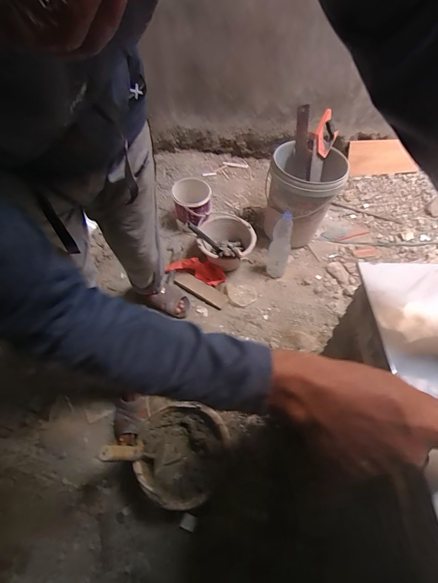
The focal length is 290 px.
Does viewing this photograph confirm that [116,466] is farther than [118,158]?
Yes

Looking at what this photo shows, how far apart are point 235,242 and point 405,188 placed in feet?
3.718

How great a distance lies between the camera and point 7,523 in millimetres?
854

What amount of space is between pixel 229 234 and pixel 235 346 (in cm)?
120.8

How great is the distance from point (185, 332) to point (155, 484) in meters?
0.697

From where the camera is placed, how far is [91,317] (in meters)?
0.255

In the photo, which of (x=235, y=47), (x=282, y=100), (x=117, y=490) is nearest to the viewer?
(x=117, y=490)

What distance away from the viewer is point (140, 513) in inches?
35.05

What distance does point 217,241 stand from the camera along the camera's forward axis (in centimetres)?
141.5

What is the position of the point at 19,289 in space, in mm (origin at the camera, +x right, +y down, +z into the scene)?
(-153, -1, 224)

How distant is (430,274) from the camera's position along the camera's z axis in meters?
0.424

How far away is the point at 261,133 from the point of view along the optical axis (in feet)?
5.485

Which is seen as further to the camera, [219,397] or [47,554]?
[47,554]

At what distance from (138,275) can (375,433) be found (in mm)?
910

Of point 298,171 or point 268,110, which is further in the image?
point 268,110

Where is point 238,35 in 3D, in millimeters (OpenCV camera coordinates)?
(89, -1162, 1331)

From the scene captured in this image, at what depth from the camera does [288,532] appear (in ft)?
2.733

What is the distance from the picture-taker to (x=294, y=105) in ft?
5.019

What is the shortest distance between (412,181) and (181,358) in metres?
2.038

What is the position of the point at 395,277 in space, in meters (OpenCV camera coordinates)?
(0.254, -0.020, 0.421)

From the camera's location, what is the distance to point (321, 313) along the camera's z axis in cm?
126.5

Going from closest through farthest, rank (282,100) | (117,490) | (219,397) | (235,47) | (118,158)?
(219,397) < (118,158) < (117,490) < (235,47) < (282,100)

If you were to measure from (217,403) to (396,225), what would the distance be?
169.5 centimetres
